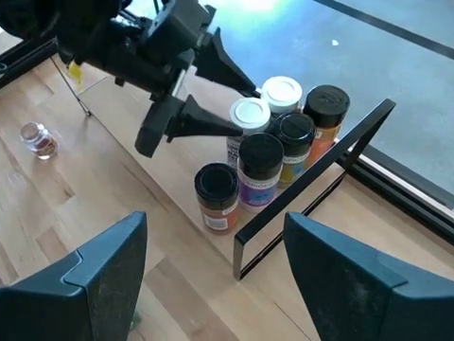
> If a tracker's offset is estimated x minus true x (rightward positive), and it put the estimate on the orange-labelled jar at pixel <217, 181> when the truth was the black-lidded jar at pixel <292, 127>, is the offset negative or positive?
negative
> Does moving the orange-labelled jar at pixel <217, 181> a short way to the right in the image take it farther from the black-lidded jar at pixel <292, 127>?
no
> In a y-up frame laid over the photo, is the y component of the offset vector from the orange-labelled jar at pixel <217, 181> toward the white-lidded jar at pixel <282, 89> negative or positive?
positive
